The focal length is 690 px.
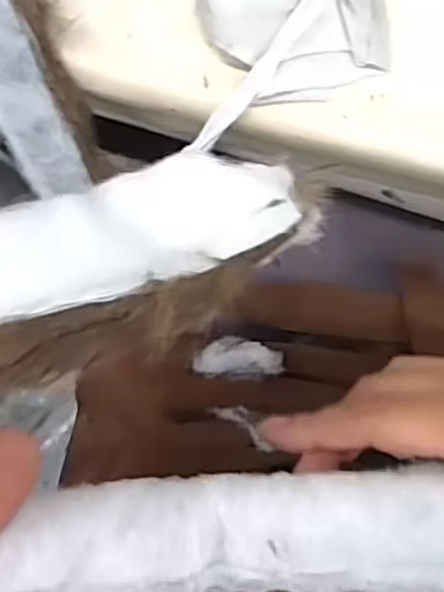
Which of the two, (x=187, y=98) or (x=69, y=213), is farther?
(x=187, y=98)

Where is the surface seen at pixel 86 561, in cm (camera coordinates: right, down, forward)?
(-3.6, 7.2, 20.5)

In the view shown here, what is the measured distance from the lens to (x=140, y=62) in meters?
0.313

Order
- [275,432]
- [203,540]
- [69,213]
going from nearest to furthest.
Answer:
1. [69,213]
2. [203,540]
3. [275,432]

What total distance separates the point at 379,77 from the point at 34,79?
0.508 feet

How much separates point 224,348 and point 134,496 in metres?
0.163

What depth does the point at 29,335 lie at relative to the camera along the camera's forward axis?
5.57 inches

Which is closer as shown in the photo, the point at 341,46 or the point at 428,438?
the point at 428,438

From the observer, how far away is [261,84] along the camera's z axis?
0.978ft

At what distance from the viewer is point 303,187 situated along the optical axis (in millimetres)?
166

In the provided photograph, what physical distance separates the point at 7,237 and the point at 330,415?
0.465 feet

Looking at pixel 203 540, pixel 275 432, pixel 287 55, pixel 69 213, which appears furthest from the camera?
pixel 287 55

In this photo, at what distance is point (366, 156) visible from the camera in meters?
0.313

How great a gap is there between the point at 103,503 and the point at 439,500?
0.099 m

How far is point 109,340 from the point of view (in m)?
0.149

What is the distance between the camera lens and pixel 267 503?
8.28 inches

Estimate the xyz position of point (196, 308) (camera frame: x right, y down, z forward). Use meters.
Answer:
(-0.005, 0.002, 0.151)

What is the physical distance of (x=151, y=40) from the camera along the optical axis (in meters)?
0.311

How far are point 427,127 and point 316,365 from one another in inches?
5.45

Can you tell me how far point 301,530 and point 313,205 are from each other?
3.94 inches

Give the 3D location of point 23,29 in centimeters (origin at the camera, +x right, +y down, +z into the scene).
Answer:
(-8.4, -11.3, 29.6)

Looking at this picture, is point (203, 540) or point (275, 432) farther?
point (275, 432)

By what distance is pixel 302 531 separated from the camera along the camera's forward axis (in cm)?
20.9
